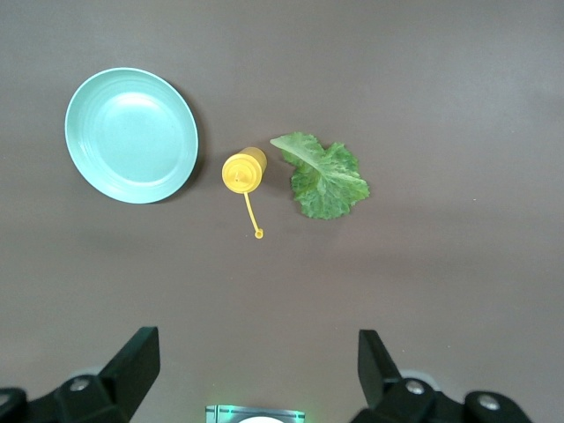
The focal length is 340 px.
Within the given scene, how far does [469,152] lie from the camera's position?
533 millimetres

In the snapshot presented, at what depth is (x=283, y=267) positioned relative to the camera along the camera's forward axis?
1.931ft

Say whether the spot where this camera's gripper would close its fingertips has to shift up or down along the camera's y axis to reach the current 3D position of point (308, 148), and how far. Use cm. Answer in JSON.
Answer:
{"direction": "up", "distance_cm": 15.7}

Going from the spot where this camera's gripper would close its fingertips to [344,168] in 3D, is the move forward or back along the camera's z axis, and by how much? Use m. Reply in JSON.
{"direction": "forward", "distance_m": 0.370}

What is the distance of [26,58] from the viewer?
0.502 meters

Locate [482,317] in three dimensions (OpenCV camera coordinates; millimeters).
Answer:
(358, 189, 611)

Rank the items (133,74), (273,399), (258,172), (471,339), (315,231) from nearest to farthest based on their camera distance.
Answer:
(258,172)
(133,74)
(315,231)
(471,339)
(273,399)

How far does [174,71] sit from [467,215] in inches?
20.32

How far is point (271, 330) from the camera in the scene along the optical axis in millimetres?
622

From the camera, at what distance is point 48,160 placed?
54.2cm

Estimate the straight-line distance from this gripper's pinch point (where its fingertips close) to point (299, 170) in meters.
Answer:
0.399

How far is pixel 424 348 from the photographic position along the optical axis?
629mm

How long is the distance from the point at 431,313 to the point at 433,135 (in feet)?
1.029

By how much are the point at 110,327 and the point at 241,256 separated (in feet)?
0.932

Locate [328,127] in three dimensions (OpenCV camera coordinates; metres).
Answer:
(0.068, -0.132, 0.526)

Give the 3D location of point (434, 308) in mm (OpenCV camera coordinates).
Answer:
(268, 172, 607)

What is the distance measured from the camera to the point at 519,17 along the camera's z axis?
1.585 ft

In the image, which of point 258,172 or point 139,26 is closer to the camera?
point 258,172

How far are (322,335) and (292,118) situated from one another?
387 millimetres

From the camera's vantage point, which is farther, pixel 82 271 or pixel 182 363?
pixel 182 363

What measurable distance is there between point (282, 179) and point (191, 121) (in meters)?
0.163

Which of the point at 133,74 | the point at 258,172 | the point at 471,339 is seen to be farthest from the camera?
the point at 471,339

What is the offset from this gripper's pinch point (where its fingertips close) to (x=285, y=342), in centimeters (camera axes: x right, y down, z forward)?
(1.4, 17.9, 46.4)

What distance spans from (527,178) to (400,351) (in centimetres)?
36.9

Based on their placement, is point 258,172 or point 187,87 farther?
point 187,87

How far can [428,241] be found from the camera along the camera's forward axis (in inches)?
22.58

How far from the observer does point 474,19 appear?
0.484m
